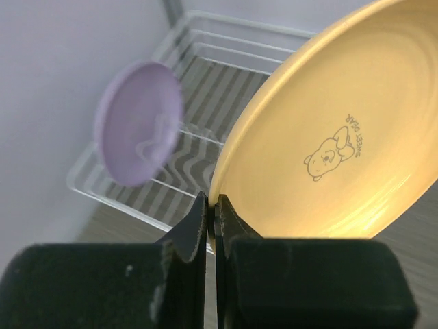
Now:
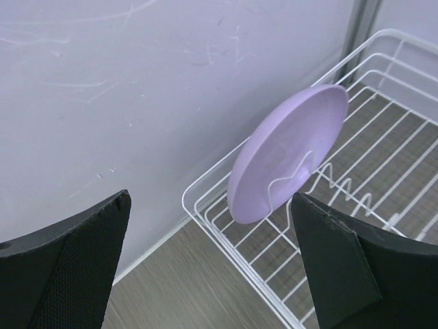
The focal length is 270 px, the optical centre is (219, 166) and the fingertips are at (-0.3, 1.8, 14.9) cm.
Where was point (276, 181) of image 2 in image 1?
[147, 147]
